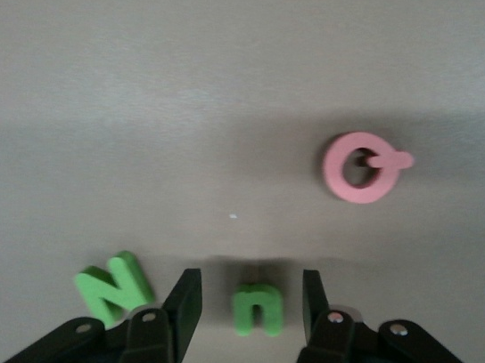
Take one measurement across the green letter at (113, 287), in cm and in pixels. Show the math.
True span ≈ 3.2 cm
Edge pixels: (87, 303), (142, 272)
Apparent span = √((142 − 87)² + (303 − 272)²) = 63 px
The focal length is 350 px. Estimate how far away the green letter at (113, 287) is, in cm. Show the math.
Distance = focal length × true span / apparent span = 350 × 3.2 / 63 = 17.8 cm
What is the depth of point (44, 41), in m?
0.165
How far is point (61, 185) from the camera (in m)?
0.174
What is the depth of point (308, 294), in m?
0.137
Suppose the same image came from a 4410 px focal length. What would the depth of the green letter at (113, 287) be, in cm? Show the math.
Distance = focal length × true span / apparent span = 4410 × 3.2 / 63 = 224.0 cm
